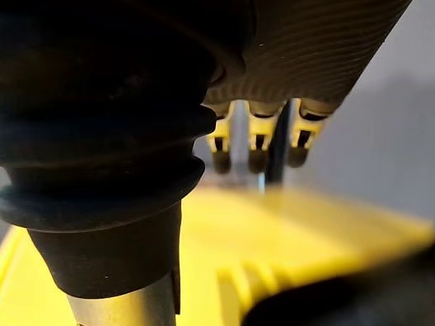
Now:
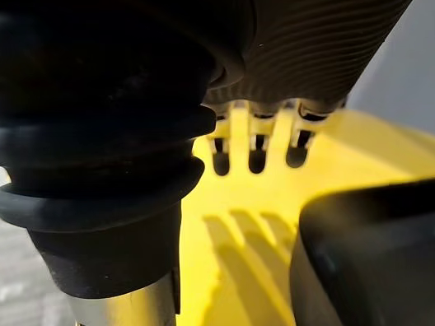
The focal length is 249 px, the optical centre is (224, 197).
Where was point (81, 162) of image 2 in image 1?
on the gripper
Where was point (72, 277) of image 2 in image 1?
on the gripper
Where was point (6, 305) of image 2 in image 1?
out of view
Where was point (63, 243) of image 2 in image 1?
on the gripper
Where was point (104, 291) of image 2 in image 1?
on the gripper
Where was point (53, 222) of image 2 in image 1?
on the gripper
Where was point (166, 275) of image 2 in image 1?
on the gripper
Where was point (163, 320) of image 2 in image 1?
on the gripper
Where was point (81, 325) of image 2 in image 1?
on the gripper
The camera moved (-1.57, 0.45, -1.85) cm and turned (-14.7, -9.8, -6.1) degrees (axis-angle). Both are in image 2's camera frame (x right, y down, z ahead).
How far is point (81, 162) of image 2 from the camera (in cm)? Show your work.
Same point in image 1: it moves with the camera, so can't triangulate
Depth by eye ≈ 4.5 cm
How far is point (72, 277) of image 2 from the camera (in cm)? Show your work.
Same point in image 1: it moves with the camera, so can't triangulate
Depth by eye ≈ 6.2 cm
